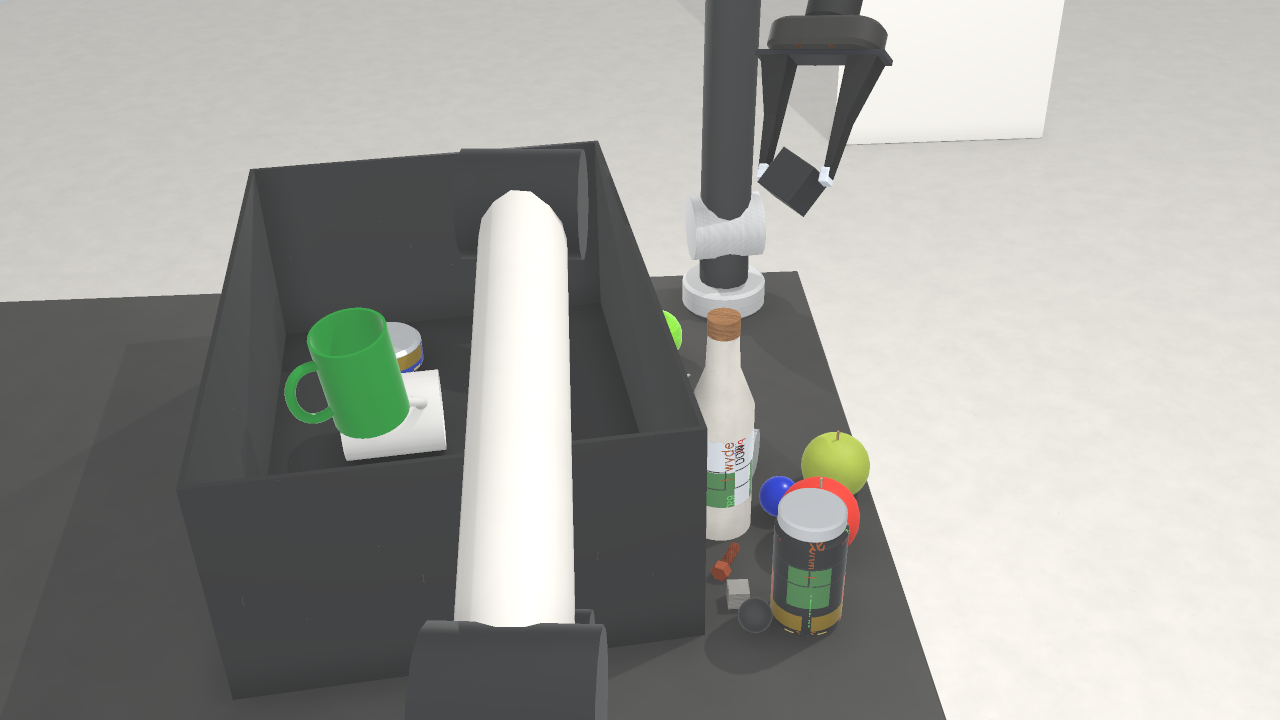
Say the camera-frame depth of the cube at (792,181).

around 114.4 cm

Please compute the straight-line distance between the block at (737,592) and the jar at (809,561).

around 9.8 cm

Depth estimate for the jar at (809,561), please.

around 103.4 cm

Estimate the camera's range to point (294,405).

around 115.2 cm

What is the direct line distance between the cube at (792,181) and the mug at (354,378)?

around 44.0 cm

